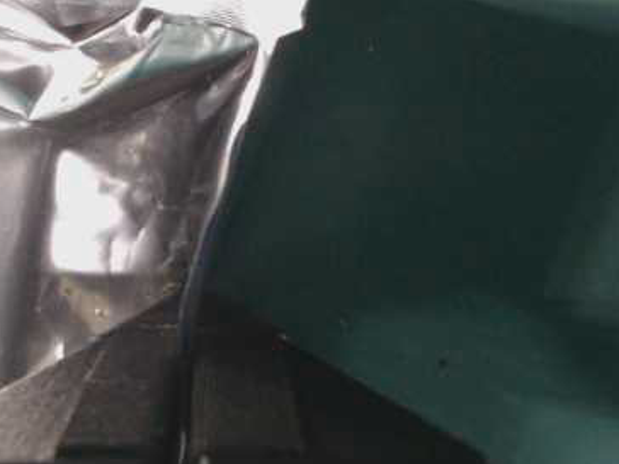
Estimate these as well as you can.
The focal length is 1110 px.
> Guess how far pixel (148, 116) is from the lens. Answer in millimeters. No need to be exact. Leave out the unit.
159
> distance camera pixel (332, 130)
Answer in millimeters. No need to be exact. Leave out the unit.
150
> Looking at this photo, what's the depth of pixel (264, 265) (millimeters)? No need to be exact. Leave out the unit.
159
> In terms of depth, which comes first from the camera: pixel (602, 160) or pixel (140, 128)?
pixel (602, 160)
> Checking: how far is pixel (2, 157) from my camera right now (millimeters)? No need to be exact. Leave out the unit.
172
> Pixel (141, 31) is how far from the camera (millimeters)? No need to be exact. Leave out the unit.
157
